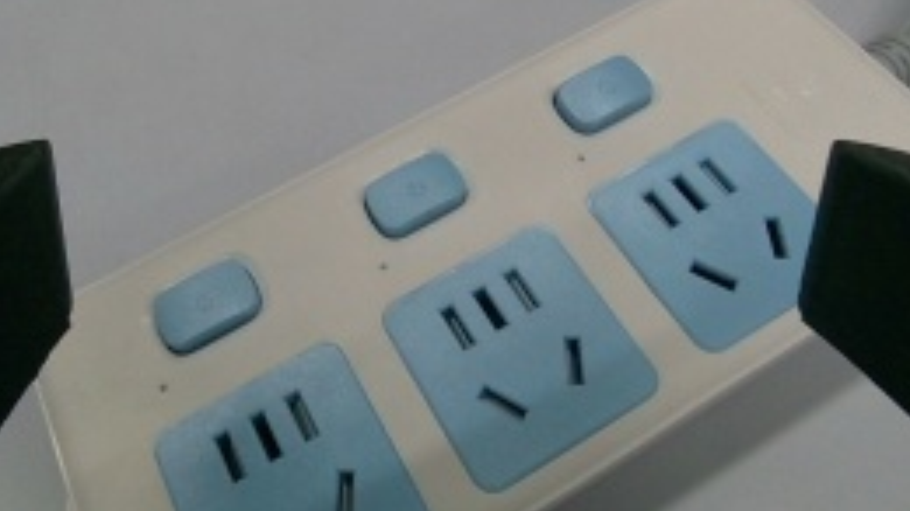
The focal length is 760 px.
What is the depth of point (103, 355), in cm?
13.1
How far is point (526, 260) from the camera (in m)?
0.132
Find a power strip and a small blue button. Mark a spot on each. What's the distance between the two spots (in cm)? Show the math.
Power strip: pixel (369, 369), depth ≈ 12.6 cm
Small blue button: pixel (607, 92), depth ≈ 14.6 cm
Difference in the image plane ≈ 6.6 cm
Depth difference = 14.6 − 12.6 = 2.0 cm
Total distance = √(difference in the image plane² + depth difference²) = √(6.6² + 2.0²) = 6.9 cm
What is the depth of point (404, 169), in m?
0.142
